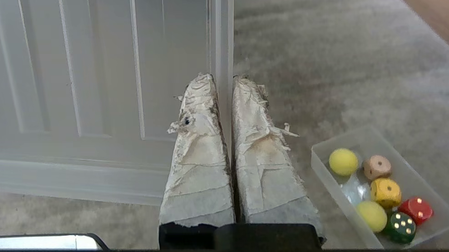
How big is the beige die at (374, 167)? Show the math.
True span ≈ 6.2 cm
Endpoints: (363, 170), (390, 163)
Apparent span = √((390 - 363)² + (170 - 163)²) = 28 px
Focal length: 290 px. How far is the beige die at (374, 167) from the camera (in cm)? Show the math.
Depth = focal length × true span / apparent span = 290 × 6.2 / 28 = 64.2 cm
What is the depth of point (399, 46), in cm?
100.6
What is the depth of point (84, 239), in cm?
46.5
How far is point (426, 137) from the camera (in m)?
0.775
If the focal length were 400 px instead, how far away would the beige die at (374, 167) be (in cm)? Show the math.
Depth = focal length × true span / apparent span = 400 × 6.2 / 28 = 88.6 cm
